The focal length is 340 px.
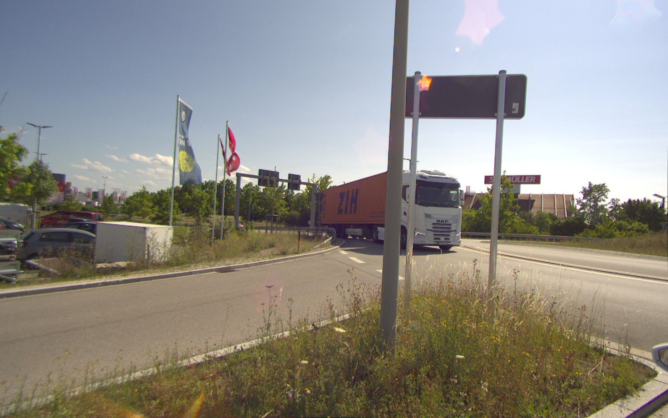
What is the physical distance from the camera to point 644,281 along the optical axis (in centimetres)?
818

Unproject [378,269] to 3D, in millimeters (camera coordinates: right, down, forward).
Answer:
(1094, 1462, 9026)

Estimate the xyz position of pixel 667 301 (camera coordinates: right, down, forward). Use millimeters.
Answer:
(6080, 1592, 6296)

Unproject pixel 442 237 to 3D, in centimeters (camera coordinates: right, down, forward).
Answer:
(501, 116, 1621)

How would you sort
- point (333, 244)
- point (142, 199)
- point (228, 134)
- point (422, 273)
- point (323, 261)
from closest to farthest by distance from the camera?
point (422, 273)
point (323, 261)
point (333, 244)
point (228, 134)
point (142, 199)

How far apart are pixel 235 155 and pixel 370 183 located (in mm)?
8708

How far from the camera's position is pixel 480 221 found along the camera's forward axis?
50.6 metres

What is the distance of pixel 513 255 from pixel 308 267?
29.3ft

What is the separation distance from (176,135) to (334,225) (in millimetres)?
13421

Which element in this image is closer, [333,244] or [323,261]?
[323,261]

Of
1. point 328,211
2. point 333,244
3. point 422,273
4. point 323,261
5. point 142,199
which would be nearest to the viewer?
point 422,273

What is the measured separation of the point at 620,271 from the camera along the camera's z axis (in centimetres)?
998

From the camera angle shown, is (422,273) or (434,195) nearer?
(422,273)

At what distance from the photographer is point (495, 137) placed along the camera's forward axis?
13.0 ft

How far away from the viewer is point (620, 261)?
1247 cm

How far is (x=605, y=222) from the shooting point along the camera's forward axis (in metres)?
45.7

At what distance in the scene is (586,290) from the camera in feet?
22.9

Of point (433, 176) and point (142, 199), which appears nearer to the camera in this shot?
point (433, 176)

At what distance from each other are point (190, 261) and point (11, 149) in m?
4.98

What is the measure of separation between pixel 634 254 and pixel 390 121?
1897 cm

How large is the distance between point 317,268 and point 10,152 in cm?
803

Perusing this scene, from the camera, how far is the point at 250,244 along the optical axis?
628 inches

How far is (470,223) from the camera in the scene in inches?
2031
